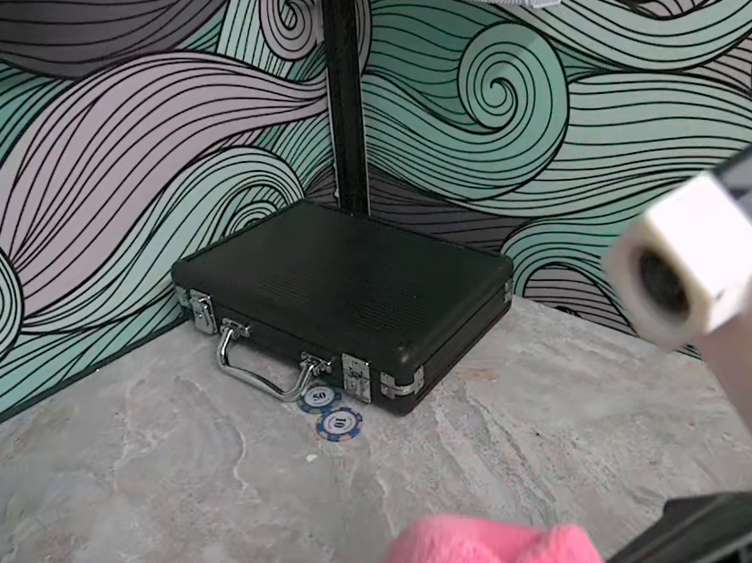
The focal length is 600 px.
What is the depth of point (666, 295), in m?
0.15
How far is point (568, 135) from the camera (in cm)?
65.3
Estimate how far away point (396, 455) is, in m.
0.50
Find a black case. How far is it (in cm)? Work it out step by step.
Pixel: (376, 298)
Edge pixels: (186, 258), (474, 342)
Size in pixels = √((474 - 186)² + (342 - 258)²) = 300 px
True size ≈ 30.9 cm
Depth = focal length × true size / size in pixels = 600 × 30.9 / 300 = 61.8 cm
